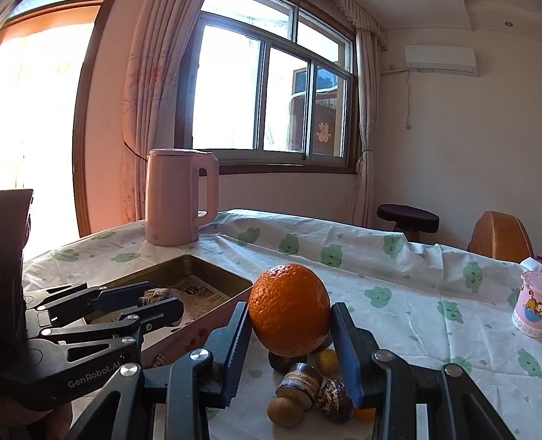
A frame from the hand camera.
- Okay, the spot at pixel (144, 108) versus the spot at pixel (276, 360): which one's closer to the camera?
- The spot at pixel (276, 360)
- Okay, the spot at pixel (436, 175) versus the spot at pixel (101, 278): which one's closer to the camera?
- The spot at pixel (101, 278)
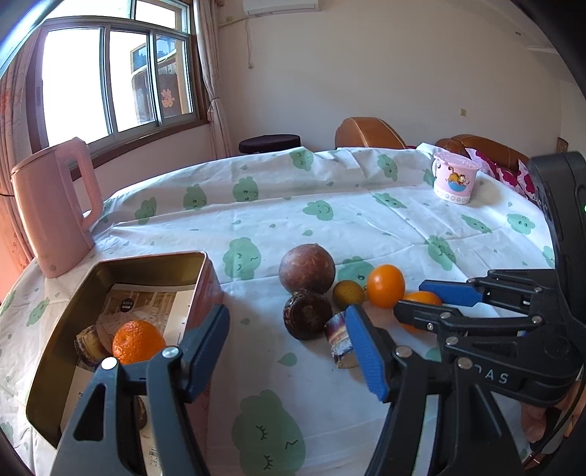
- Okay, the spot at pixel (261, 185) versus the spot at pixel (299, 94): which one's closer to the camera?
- The spot at pixel (261, 185)
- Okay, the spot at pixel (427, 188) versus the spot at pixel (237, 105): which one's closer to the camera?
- The spot at pixel (427, 188)
